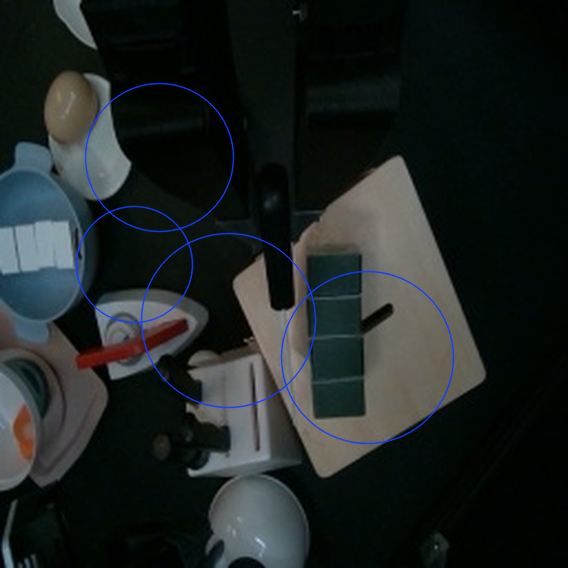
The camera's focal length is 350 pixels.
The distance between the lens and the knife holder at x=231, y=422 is 10.9 in.
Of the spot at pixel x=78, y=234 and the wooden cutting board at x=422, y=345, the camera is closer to the wooden cutting board at x=422, y=345.
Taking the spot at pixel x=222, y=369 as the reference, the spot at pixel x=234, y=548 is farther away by 3.1 in.
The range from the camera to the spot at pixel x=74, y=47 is 14.4 in.
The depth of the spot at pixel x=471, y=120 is 13.4 in.
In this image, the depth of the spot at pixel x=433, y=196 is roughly 13.9 in.
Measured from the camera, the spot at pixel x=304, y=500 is 15.9 in away.
